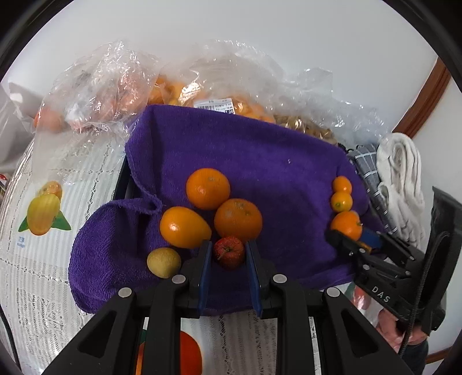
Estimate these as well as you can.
Input: Reading the photo left to right like a line of English text, do you come to the grey checked cloth near (363, 158) before or after the photo's centre?
Output: After
Input: Going by the picture, should the grey checked cloth near (363, 158) be shifted right or left to make it more off-centre?
Output: Right
